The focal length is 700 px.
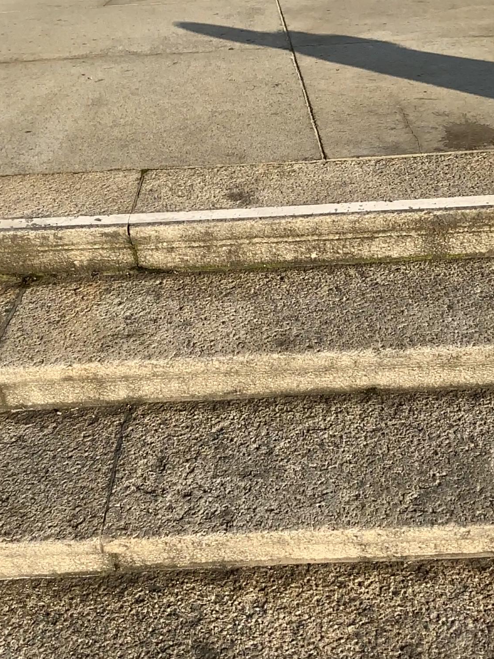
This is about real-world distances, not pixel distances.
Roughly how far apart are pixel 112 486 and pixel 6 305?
525 mm

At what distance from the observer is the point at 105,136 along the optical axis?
2079 millimetres

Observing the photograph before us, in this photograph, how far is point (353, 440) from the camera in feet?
4.44

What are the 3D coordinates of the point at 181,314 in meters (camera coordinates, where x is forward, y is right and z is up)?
(1.49, -0.14, 0.03)

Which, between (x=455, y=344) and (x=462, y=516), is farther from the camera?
(x=455, y=344)

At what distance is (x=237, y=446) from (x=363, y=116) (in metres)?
1.22

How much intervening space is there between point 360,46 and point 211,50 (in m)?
0.64

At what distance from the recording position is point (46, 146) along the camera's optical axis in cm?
203

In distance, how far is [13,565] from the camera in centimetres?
122

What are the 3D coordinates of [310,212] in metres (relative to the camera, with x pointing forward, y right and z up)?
(1.54, 0.14, 0.26)

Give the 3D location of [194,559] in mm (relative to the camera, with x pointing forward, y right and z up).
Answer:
(1249, -91, -401)

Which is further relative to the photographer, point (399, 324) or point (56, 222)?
point (56, 222)

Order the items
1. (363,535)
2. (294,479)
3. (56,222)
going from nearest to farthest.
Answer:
(363,535), (294,479), (56,222)

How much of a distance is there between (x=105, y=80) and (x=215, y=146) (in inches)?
36.7

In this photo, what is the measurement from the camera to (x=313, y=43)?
118 inches

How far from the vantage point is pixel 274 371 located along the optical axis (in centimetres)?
140

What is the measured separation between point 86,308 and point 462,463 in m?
0.83

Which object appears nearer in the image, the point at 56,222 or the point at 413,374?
the point at 413,374

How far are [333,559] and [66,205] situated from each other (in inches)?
38.5

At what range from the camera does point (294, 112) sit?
2.18 m

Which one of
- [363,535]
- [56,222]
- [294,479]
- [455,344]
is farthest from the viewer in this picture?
[56,222]

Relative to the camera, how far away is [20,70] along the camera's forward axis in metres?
2.85

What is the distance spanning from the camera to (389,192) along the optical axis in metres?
1.63
